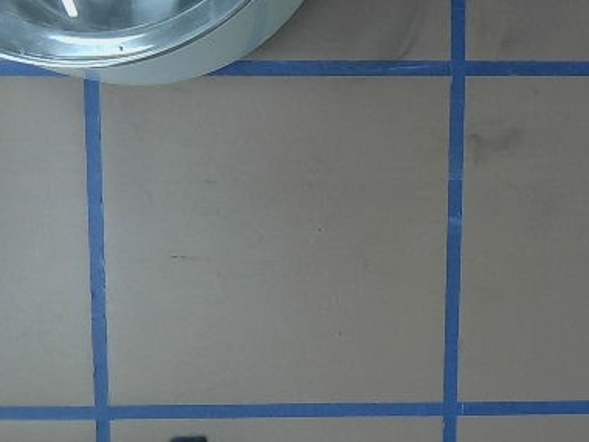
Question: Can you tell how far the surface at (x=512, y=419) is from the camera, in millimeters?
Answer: roughly 502 millimeters

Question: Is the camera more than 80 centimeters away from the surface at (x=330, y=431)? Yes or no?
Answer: no

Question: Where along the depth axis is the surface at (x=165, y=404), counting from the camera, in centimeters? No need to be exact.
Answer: roughly 52 centimeters

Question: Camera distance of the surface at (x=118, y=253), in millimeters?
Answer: roughly 504 millimeters

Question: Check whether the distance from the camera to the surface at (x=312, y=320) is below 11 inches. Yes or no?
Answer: no

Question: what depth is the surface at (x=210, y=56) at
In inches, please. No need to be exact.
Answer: roughly 15 inches

